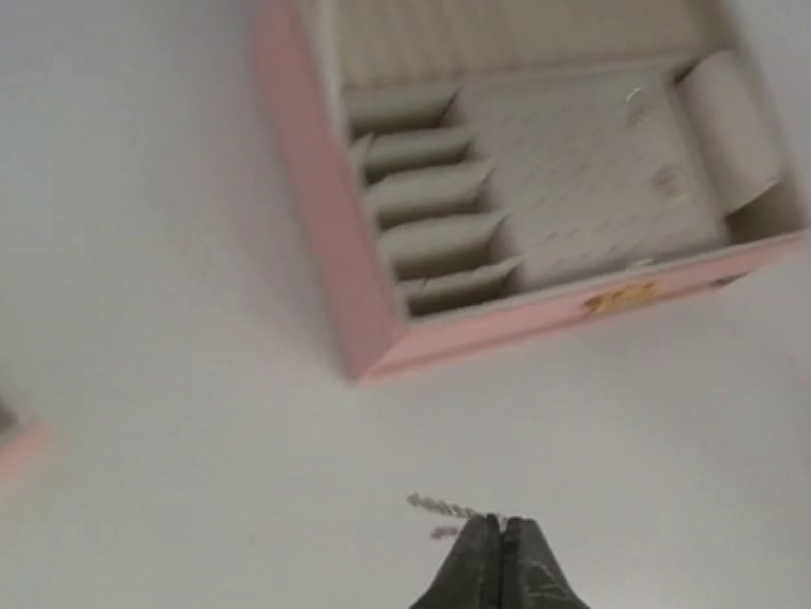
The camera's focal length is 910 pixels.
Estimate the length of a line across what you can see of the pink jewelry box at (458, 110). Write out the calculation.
Actual span ≈ 23.8 cm
Edge pixels: (285, 156), (742, 37)
Span in pixels = sqrt((742 - 285)^2 + (156 - 37)^2) = 472 px
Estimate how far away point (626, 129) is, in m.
0.43
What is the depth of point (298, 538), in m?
0.41
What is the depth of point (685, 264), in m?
0.42
